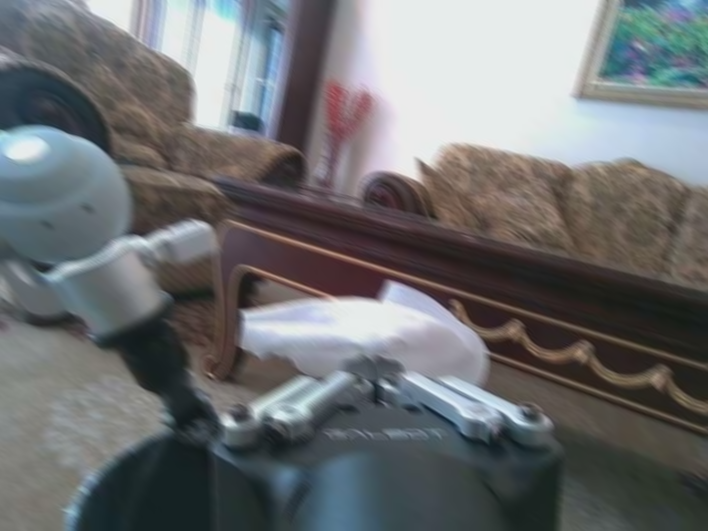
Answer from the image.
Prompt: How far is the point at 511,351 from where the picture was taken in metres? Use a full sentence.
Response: The distance between the lens and the point at 511,351 is 0.76 m.

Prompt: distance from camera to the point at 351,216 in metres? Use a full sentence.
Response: Seen from the camera, the point at 351,216 lies at a depth of 0.85 m.

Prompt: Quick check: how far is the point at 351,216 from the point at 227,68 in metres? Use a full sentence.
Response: A straight line from the point at 351,216 to the point at 227,68 would be 2.99 m long.

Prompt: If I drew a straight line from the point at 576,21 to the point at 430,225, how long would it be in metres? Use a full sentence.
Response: In the real scene, the point at 576,21 and the point at 430,225 are separated by 2.42 m, point to point.

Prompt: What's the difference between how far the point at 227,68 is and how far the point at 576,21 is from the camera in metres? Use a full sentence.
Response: The front-to-back separation from the point at 576,21 back to the point at 227,68 is 0.83 m.

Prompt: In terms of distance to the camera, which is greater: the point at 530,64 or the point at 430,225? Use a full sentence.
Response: Of the point at 530,64 and the point at 430,225, the one sitting further away is the point at 530,64.

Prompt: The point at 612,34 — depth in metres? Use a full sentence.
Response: The point at 612,34 sits 2.39 m from the camera.

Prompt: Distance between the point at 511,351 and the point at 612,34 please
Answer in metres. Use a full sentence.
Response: The direct distance between the point at 511,351 and the point at 612,34 works out to 2.49 m.

